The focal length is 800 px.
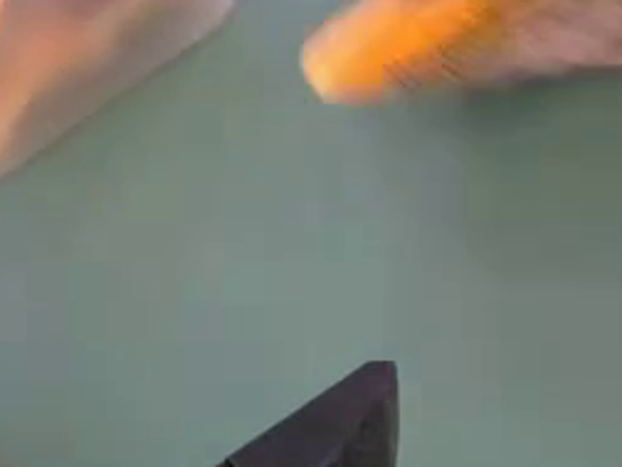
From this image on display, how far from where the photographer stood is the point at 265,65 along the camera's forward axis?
319 mm

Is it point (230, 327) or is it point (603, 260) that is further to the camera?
point (230, 327)

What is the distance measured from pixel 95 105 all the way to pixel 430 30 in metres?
0.198

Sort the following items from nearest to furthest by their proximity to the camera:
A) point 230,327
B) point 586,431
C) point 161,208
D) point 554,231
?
point 586,431 < point 554,231 < point 230,327 < point 161,208

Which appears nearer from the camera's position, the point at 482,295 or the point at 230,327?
the point at 482,295

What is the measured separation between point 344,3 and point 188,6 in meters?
0.067

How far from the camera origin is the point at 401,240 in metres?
0.241

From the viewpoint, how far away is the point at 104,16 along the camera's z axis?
0.340 m

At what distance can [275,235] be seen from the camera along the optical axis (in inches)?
10.61

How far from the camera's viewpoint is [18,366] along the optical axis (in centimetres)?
30.3

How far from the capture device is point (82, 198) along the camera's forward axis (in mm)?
335

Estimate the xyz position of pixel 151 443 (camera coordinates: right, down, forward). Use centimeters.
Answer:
(-4.5, 6.3, 25.2)

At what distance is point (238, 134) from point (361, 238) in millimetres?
79

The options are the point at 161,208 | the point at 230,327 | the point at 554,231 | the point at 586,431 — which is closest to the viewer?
the point at 586,431

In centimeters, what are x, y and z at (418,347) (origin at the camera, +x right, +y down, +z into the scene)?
(3.0, 3.1, 21.9)

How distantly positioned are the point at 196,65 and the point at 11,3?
66 mm

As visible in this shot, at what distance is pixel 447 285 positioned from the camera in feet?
0.734

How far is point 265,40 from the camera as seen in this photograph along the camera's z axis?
32.7 centimetres

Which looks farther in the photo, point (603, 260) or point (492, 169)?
point (492, 169)

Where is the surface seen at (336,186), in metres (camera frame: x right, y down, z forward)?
(0.010, -0.015, 0.266)

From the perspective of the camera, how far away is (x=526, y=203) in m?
0.223

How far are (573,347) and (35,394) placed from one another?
0.605 ft
